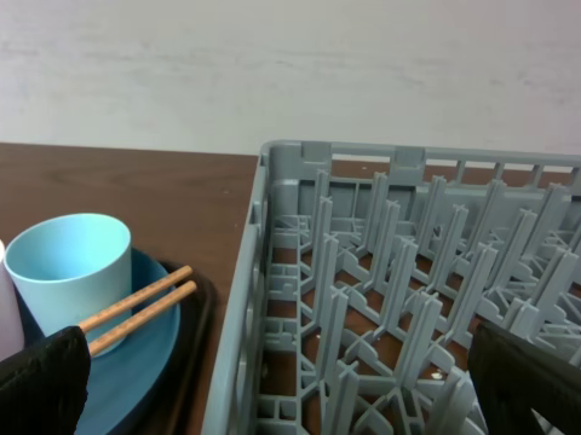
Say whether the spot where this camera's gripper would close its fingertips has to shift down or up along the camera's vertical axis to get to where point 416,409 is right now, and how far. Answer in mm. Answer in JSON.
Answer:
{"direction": "down", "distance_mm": 85}

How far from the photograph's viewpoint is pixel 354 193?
1.402ft

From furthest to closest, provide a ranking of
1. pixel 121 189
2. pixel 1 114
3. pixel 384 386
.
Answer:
pixel 1 114 > pixel 121 189 > pixel 384 386

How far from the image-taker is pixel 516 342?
0.083 meters

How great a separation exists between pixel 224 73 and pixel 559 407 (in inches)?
21.79

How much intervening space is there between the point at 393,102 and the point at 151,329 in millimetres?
451

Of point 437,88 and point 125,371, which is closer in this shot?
point 125,371

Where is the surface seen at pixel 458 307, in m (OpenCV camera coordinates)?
(0.126, 0.068, 0.302)

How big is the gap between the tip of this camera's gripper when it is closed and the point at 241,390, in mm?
95

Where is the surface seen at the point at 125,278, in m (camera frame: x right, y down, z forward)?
(-0.110, 0.041, 0.256)

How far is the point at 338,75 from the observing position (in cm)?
55.0

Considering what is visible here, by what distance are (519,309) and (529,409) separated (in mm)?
168

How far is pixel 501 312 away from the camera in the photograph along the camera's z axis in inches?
13.17

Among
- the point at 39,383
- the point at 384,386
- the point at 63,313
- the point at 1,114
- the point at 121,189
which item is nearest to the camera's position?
the point at 39,383

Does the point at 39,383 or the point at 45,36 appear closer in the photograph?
the point at 39,383

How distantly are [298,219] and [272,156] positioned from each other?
0.076 m

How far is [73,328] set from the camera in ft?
0.291

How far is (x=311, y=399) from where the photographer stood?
0.254 m

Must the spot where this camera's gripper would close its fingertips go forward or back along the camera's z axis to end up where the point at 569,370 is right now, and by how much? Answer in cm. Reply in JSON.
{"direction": "back", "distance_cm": 2.3}

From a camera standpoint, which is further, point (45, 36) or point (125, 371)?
point (45, 36)

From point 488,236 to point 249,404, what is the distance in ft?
1.034

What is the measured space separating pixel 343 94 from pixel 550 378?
53.2cm

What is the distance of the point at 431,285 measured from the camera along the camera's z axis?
0.352 meters

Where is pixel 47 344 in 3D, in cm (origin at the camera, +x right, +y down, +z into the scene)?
(-5.0, 2.6, 7.8)

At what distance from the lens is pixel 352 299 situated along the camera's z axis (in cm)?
32.7

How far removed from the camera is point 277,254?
0.392 meters

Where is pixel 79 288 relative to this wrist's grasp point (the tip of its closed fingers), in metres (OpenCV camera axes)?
(-0.120, 0.008, 0.131)
